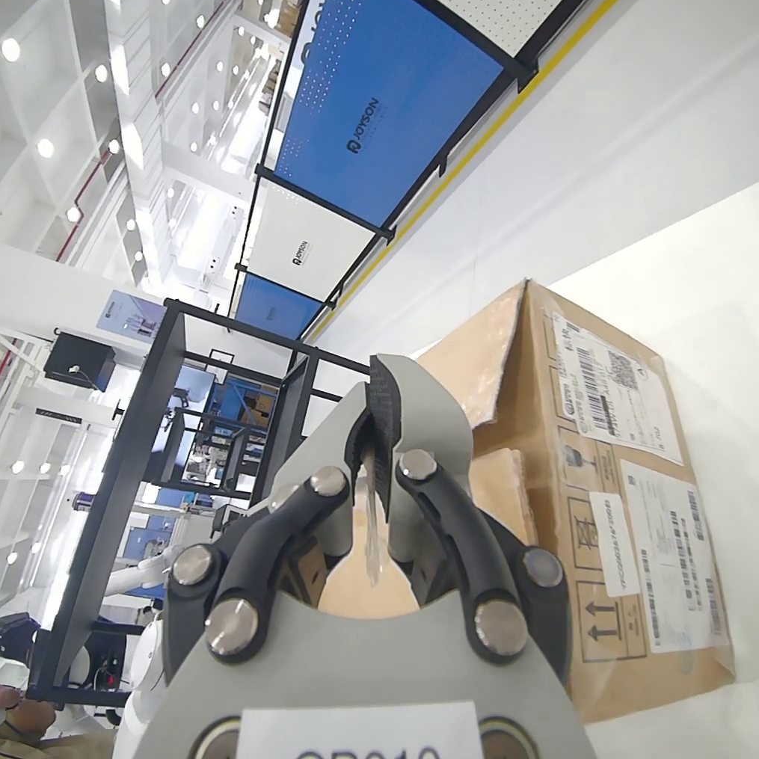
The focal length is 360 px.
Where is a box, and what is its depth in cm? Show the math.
Position in the image: (552, 387)
Edge pixels: (511, 288), (677, 700)
Span in the image = sqrt((677 - 511)**2 + (700 - 288)**2) = 444 px
True span ~ 23.7 cm
Depth = focal length * true span / span in the image = 360 * 23.7 / 444 = 19.2 cm
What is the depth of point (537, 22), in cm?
155.5
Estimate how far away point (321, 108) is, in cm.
198.8
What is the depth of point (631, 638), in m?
0.160
